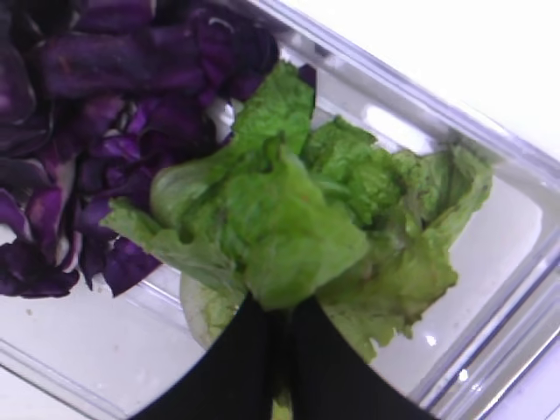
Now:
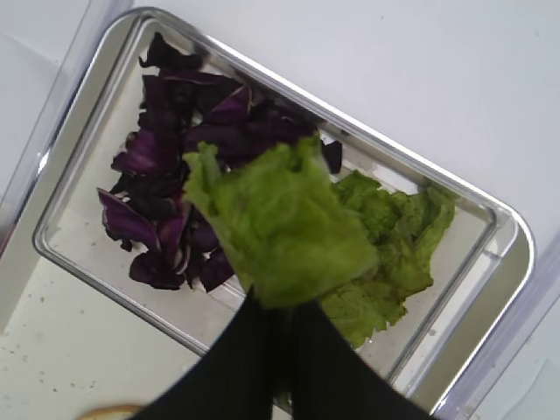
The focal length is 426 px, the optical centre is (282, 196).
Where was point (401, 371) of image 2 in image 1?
hidden
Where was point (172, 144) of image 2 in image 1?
[17, 68]
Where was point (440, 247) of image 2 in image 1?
[461, 233]
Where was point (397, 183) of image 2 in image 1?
[403, 136]
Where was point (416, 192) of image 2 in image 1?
[430, 149]
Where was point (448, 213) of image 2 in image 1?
[483, 188]
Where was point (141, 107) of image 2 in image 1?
out of view
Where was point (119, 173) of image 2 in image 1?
out of view
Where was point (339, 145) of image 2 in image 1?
[313, 72]
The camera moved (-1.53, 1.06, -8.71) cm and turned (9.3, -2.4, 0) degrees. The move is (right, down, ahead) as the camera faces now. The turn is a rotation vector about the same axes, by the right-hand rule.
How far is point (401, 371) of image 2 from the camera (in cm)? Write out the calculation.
Same point in image 1: hidden, so can't triangulate
Depth ~ 24.8 cm
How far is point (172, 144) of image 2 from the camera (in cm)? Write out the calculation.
Same point in image 1: (17, 68)
Lens distortion: small
Without the rotation = (17, 68) rotated by (-9.3, 2.4, 0) degrees = (49, 143)
Shift in x = 49 - 172 = -123 px
Pixels from centre = 49 - 282 = -233 px
Depth = (focal length * move right - pixels from centre * move ahead) / shift = (426 * (-1.53) - (-233) * (-8.71)) / (-123) = (-651.78 - 2029.43) / (-123) = -2681.21 / (-123) = 21.8 cm
